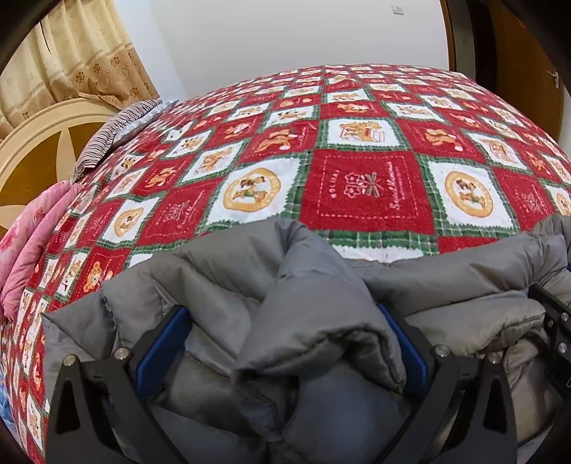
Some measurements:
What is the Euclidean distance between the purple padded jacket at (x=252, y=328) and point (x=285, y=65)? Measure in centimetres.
Not in this picture
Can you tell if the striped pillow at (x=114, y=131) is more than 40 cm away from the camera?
Yes
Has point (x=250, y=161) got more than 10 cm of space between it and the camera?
Yes
